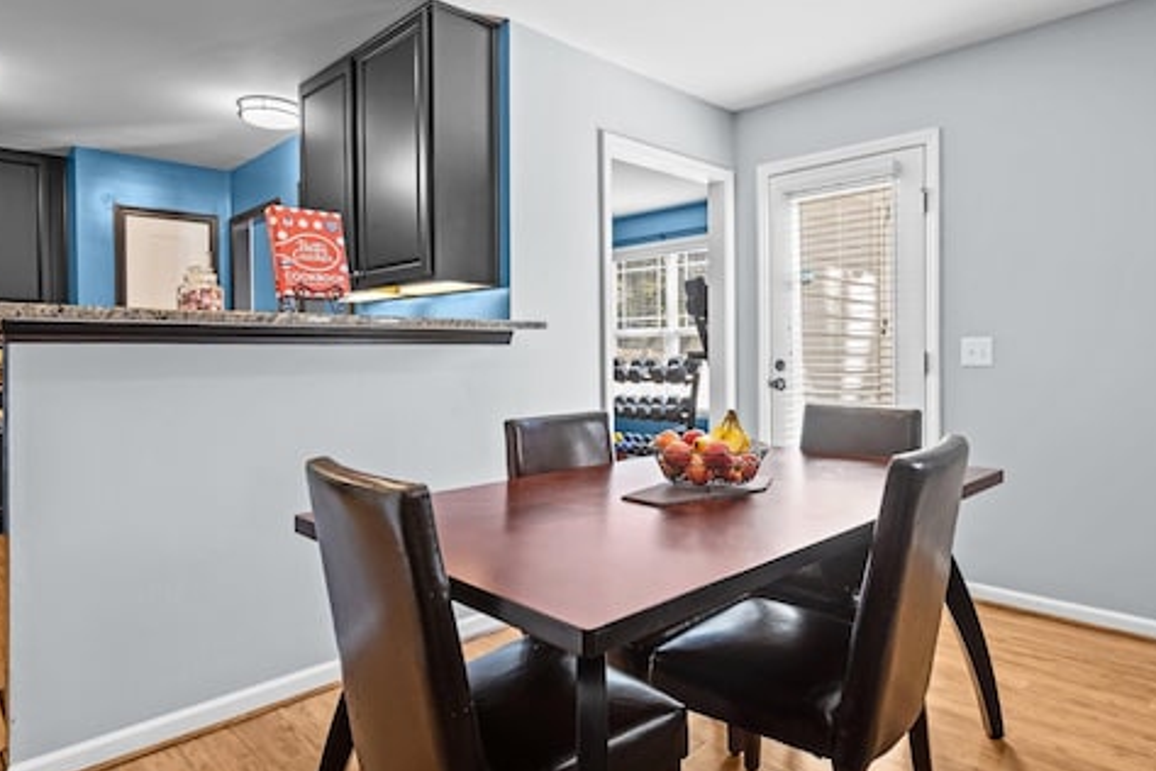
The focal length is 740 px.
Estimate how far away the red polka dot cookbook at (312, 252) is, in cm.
249.4
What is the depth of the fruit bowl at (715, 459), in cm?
176.1
